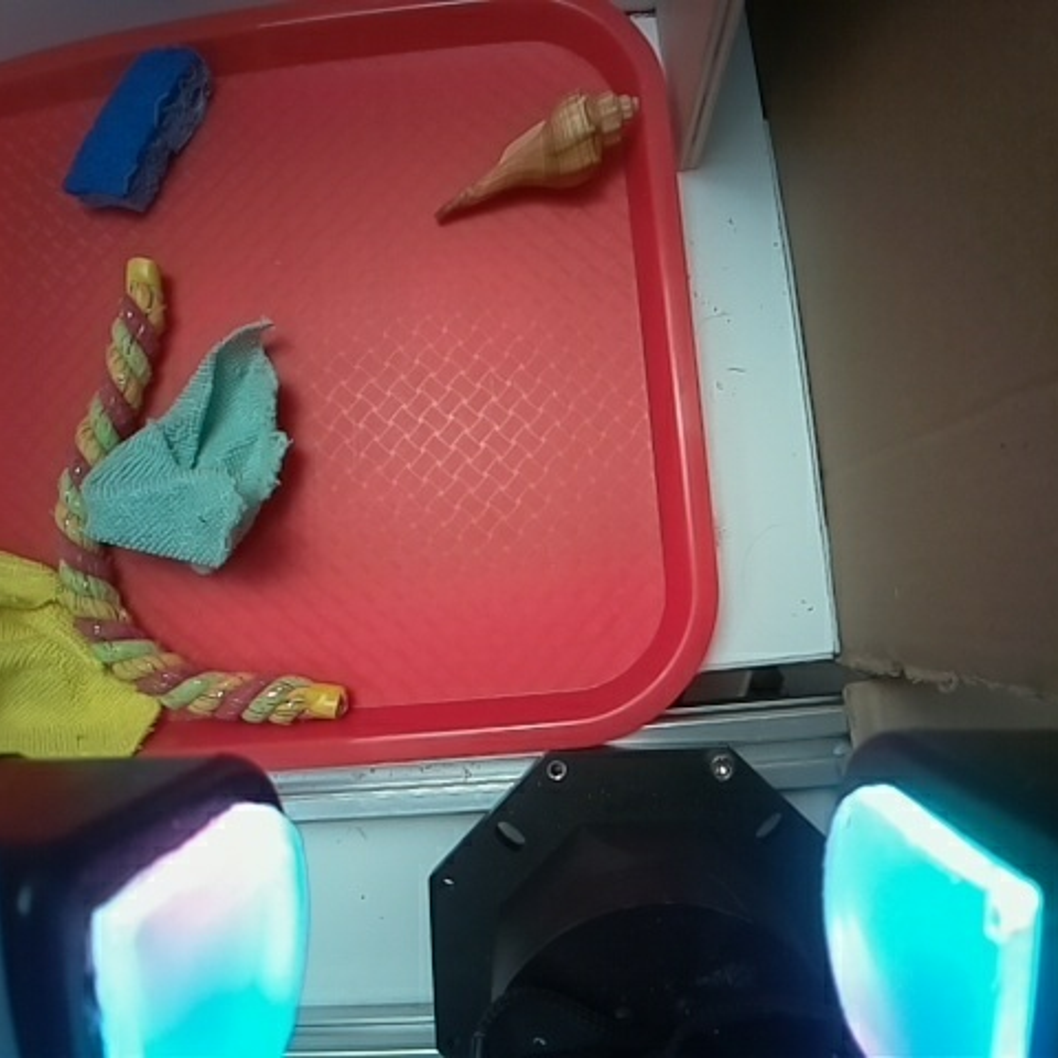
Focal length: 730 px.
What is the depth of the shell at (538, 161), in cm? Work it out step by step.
Real span ≈ 2.6 cm
Edges: (518, 136), (562, 189)
Span in the image = √((562 − 518)² + (189 − 136)²) = 69 px
Depth = focal length × real span / span in the image = 730 × 2.6 / 69 = 27.5 cm
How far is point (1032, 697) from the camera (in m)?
0.180
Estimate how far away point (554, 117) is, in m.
0.264
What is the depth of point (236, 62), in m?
0.298
